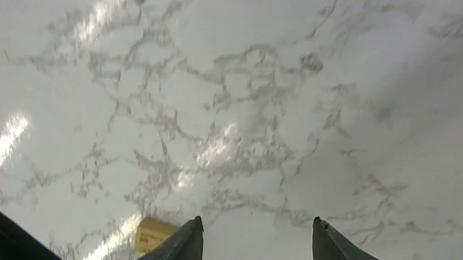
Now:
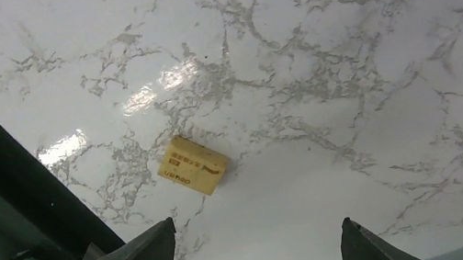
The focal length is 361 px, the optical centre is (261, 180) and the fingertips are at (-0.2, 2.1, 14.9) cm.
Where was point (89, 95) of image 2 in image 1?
[78, 197]
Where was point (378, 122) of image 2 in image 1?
[301, 183]
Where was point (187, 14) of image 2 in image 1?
[132, 130]
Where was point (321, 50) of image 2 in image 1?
[236, 137]
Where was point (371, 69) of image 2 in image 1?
[280, 143]
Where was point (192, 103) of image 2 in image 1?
[151, 191]
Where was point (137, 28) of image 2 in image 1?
[100, 146]
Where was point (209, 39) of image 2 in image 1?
[151, 144]
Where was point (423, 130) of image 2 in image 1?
[343, 184]
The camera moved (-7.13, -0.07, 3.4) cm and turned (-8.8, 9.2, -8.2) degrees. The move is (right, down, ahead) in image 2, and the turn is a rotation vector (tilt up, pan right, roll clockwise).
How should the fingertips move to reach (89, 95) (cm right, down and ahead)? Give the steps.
Match in image 1: (78, 197)
Lens distortion: small
With the camera's turn undone = (78, 197) rotated by (8.8, -9.2, 8.2) degrees = (-1, 106)
Parallax in x = -1 - 89 = -90 px
Pixels from centre = -1 - 261 = -262 px
Depth = (focal length · move right - pixels from centre · move ahead) / parallax = (361 · (-7.13) - (-262) · 3.4) / (-90) = (-2573.93 - (-890.8)) / (-90) = -1683.13 / (-90) = 18.7 cm
Right of the camera = (x - centre x) · depth / focal length = (89 - 261) · 18.7 / 361 = -8.9 cm
Down from the camera = (y - centre y) · depth / focal length = (95 - 180) · 18.7 / 361 = -4.4 cm
Offset = (right, down, depth) - fingertips = (-8.9, -4.4, 18.7) - (-0.2, 2.1, 14.9) = (-8.7, -6.5, 3.8) cm
Between the fingers? no
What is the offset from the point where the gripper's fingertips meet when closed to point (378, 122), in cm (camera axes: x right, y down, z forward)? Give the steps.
Match in image 1: (301, 183)
Lens distortion: small
With the camera's turn undone = (301, 183) rotated by (8.8, -9.2, 8.2) degrees = (246, 129)
Parallax in x = 246 - 378 = -132 px
Pixels from centre = 246 - 261 = -15 px
Depth = (focal length · move right - pixels from centre · move ahead) / parallax = (361 · (-7.13) - (-15) · 3.4) / (-132) = (-2573.93 - (-51)) / (-132) = -2522.93 / (-132) = 19.1 cm
Right of the camera = (x - centre x) · depth / focal length = (378 - 261) · 19.1 / 361 = 6.2 cm
Down from the camera = (y - centre y) · depth / focal length = (122 - 180) · 19.1 / 361 = -3.1 cm
Offset = (right, down, depth) - fingertips = (6.2, -3.1, 19.1) - (-0.2, 2.1, 14.9) = (6.4, -5.2, 4.2) cm
Between the fingers? no
